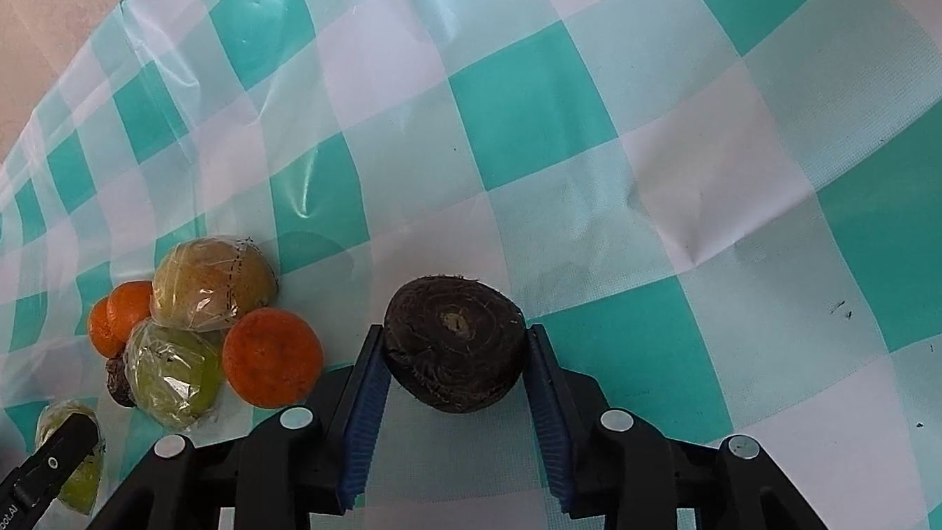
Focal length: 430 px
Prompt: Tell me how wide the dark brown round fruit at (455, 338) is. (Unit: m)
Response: About 0.038 m across.

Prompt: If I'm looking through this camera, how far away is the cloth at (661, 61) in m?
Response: Its depth is about 0.141 m.

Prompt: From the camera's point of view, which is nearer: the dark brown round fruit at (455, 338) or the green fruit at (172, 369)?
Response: The dark brown round fruit is closer to the camera.

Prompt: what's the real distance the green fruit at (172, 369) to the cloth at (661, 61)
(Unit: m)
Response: Just about 0.240 m.

